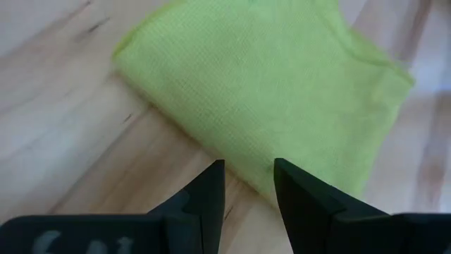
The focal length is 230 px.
Prompt: Estimate how far the lime green towel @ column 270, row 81 sits to the left or right of the gripper tips.
Response: 0.015 metres to the right

Prompt: End effector frame, image vertical: up or down toward the lime green towel?
Response: up

Prompt: Compute the distance along the gripper's forward axis from the finger tips to the lime green towel.
Response: 0.040 metres

